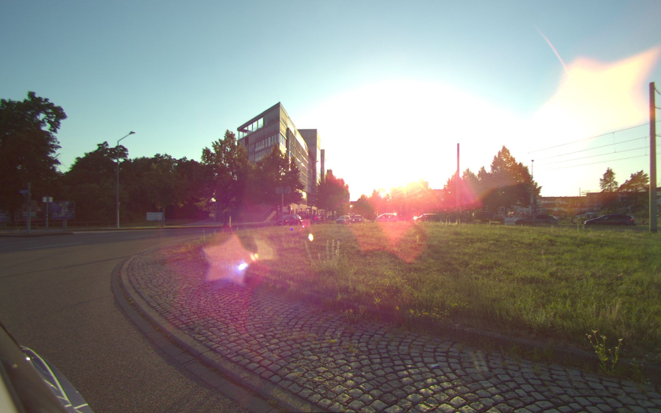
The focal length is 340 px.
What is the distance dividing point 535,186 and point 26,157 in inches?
3116

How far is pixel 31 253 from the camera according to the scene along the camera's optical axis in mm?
13327

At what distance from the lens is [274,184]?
5263cm

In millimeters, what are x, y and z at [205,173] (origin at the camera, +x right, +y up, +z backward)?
(-16161, 4138, -46332)

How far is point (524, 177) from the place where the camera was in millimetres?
65086

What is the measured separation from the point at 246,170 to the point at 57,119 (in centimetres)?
2305

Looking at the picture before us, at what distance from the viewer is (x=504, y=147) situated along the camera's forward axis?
227 feet

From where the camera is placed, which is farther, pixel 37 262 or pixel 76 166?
pixel 76 166

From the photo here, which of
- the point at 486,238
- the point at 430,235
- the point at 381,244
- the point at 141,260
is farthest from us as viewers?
the point at 430,235

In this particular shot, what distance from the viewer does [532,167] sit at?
56850 millimetres

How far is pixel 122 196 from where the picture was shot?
5420 centimetres

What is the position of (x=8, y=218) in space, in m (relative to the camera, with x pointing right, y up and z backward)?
(-37.24, -1.54, -40.29)

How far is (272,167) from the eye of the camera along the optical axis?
5400 centimetres

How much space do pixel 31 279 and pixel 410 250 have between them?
9.28 m

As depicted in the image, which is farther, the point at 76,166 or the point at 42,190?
the point at 76,166

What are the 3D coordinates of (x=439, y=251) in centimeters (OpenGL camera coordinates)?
(324, -128, -972)

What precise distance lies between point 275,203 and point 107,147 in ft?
137

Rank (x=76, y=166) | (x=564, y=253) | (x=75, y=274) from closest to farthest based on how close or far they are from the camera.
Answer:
(x=75, y=274), (x=564, y=253), (x=76, y=166)

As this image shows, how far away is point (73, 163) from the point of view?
61.3 m

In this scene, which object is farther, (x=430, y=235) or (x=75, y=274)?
(x=430, y=235)

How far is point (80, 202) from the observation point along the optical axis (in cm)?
5024

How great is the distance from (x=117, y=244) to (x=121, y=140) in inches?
1025

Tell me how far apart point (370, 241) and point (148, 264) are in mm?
7478
